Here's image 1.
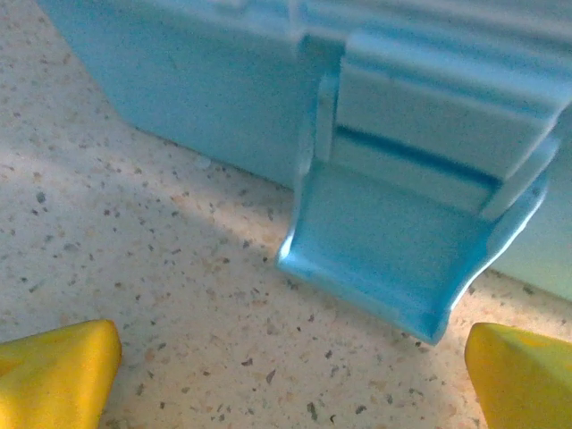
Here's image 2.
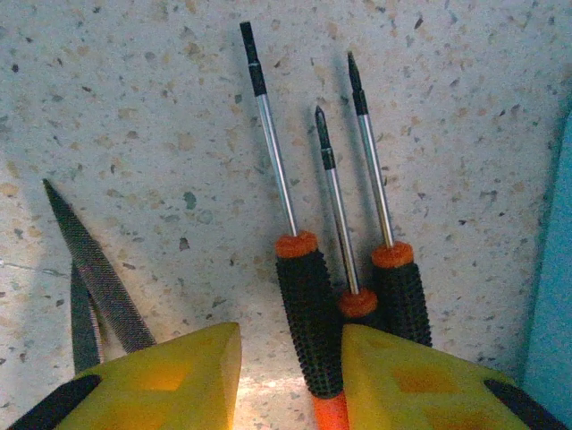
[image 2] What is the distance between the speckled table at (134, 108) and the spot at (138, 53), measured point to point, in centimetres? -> 1.2
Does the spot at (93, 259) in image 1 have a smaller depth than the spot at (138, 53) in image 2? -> no
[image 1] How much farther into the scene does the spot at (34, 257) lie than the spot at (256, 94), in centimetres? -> 3.4
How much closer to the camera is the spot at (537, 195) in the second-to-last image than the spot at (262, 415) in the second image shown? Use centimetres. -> 4.5
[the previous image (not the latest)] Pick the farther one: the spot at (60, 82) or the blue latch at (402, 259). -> spot at (60, 82)
